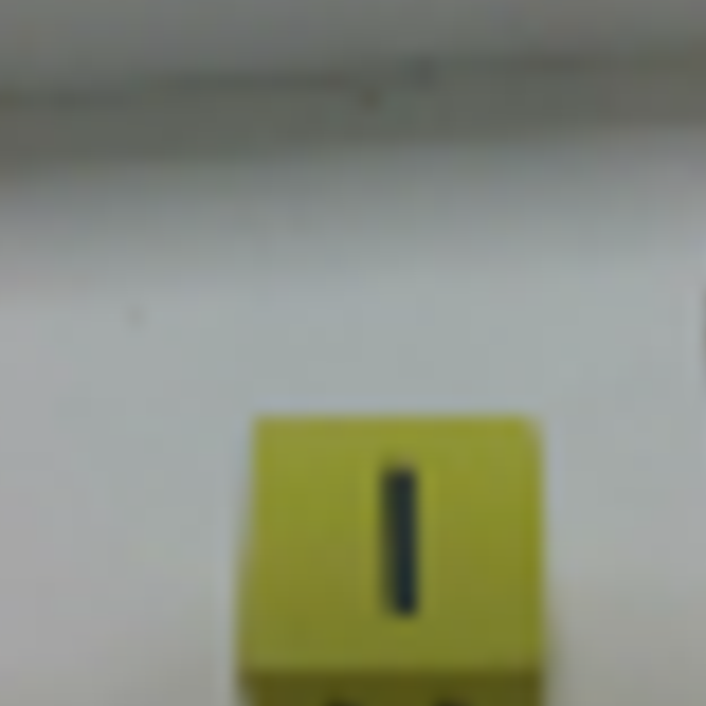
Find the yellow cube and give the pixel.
(x=389, y=624)

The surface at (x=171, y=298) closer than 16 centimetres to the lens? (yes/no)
No.

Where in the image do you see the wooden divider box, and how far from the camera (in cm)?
There isn't a wooden divider box in this view.

